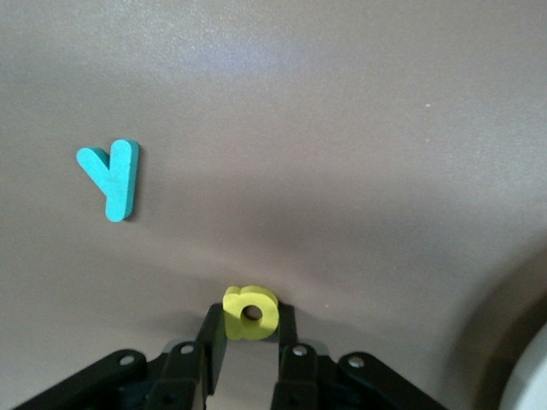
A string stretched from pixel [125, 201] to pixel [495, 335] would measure 0.180 m.
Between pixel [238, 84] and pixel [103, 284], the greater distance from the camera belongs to pixel [103, 284].
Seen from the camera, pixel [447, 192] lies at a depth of 0.142 m.
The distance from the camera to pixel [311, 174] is 0.141 m.
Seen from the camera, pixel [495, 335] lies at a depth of 0.156 m.
